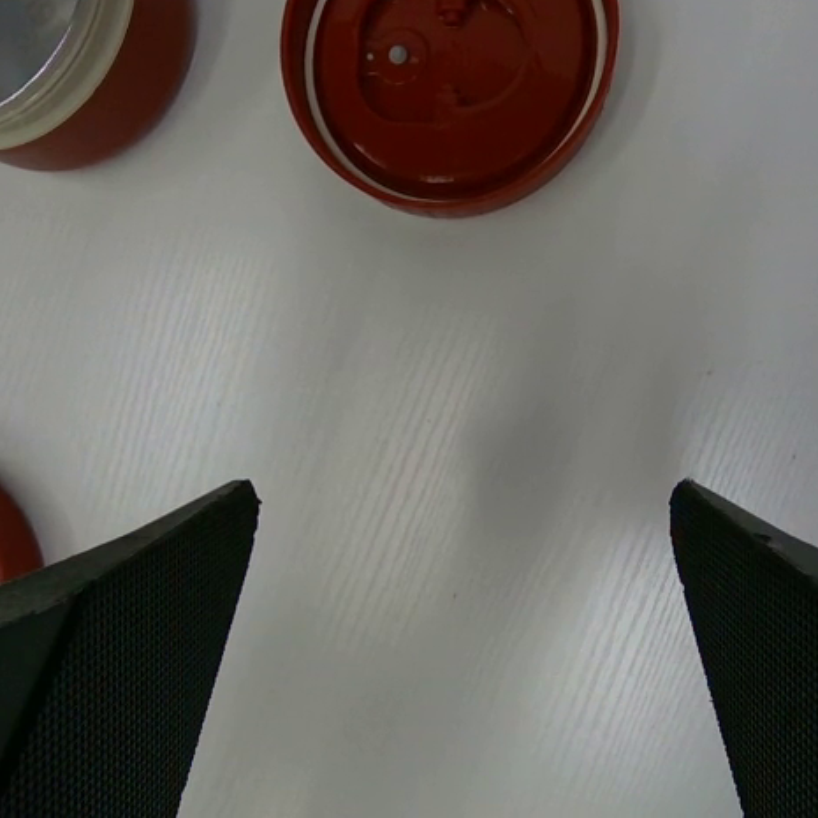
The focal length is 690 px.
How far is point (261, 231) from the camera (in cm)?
26.5
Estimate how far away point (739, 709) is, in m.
0.112
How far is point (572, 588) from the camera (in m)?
0.249
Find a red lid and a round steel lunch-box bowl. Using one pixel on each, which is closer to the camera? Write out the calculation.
Red lid: pixel (445, 92), depth ≈ 24.3 cm
Round steel lunch-box bowl: pixel (43, 71), depth ≈ 21.9 cm
Comparison: 21.9 < 24.3
Answer: round steel lunch-box bowl
